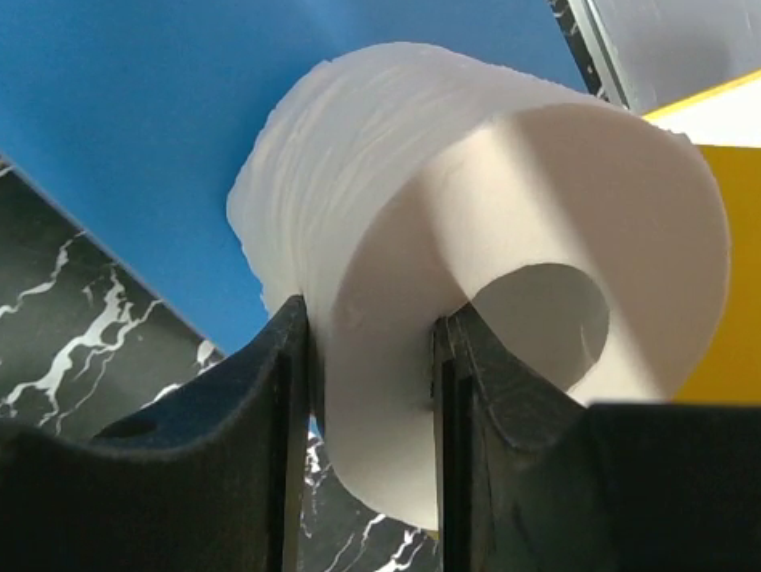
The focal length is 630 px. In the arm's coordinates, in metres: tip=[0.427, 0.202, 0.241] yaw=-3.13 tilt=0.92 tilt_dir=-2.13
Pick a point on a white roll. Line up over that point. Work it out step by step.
White roll: pixel (495, 200)
Spot straight below the gripper: (249, 258)
Error right in the image ~ 0.003 m
Error up in the image ~ 0.029 m
Image right, in the arm's axes = (cos(yaw), sin(yaw)) = (cos(-3.13), sin(-3.13)) = (-1.000, -0.012)
Image up, in the arm's axes = (-sin(yaw), cos(yaw)) = (0.012, -1.000)
Move = error right * image right + error up * image up = 0.003 * (-1.000, -0.012) + 0.029 * (0.012, -1.000) = (-0.003, -0.029) m
Target = tip + move = (0.427, 0.202) + (-0.003, -0.029) = (0.424, 0.173) m
Length of the move = sqrt((-0.003)**2 + (-0.029)**2) = 0.029 m
Lined up to begin with (within 0.02 m)? 0.029 >= 0.02, so no
